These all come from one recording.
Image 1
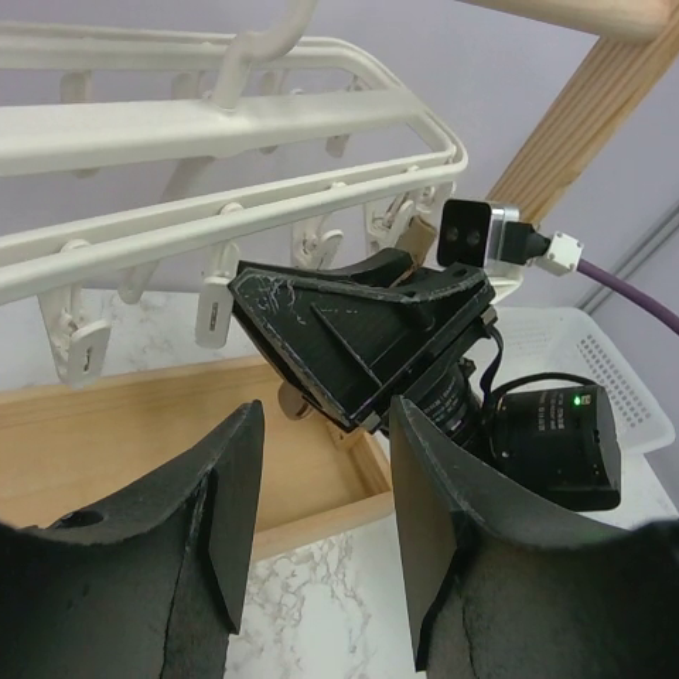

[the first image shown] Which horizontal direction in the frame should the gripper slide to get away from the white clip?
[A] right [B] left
[A] right
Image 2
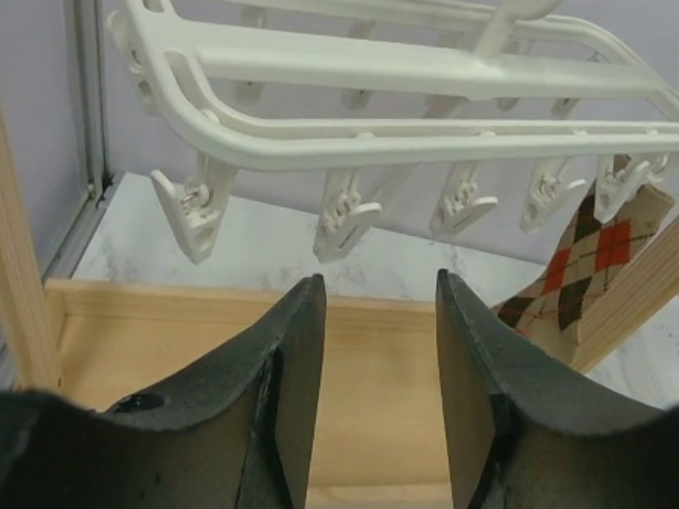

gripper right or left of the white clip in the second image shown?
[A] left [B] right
[A] left
